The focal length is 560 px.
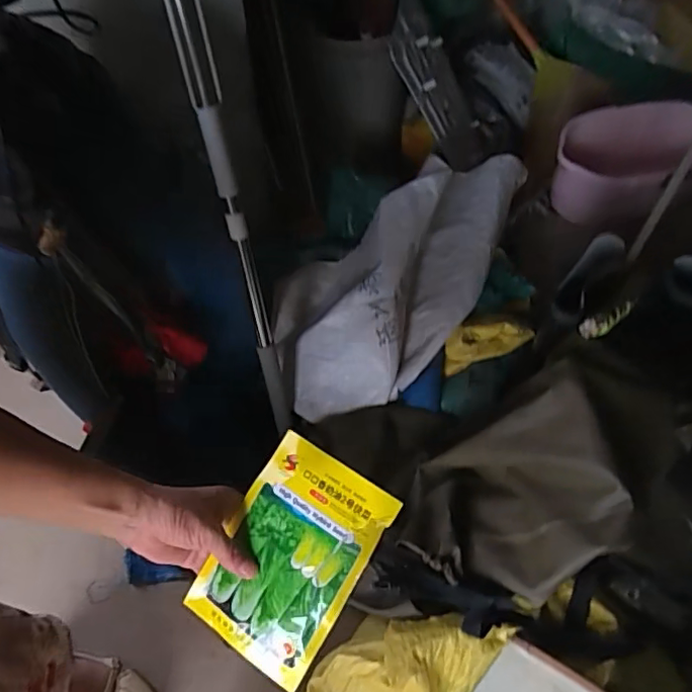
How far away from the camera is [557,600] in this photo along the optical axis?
31.95 inches

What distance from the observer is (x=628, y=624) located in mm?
784

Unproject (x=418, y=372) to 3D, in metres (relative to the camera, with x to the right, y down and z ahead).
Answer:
(0.133, 0.051, 1.042)

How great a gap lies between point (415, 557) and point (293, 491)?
354 mm

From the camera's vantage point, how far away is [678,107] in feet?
4.275

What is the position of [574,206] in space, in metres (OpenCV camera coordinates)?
(0.547, -0.331, 1.382)

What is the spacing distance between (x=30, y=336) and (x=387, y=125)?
0.921 m

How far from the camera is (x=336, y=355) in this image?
1.027 meters

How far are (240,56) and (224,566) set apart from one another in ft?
2.672

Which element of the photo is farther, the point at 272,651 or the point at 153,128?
the point at 153,128

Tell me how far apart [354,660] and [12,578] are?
0.614 metres

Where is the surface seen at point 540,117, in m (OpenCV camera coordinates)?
(0.527, -0.615, 1.573)

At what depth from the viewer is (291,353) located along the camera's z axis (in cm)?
107.1

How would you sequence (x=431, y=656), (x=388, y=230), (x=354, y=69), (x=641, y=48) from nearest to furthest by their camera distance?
(x=431, y=656), (x=388, y=230), (x=354, y=69), (x=641, y=48)

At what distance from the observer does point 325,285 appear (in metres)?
1.134

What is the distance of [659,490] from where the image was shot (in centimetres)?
79.2

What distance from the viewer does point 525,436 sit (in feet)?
2.609

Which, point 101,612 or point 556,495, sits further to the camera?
point 101,612

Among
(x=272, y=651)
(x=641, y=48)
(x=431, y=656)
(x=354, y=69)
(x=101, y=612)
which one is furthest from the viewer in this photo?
(x=641, y=48)

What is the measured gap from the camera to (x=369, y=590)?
0.835 meters

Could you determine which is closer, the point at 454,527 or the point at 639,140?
the point at 454,527

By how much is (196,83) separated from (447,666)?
32.80 inches

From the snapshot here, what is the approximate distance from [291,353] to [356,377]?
140mm
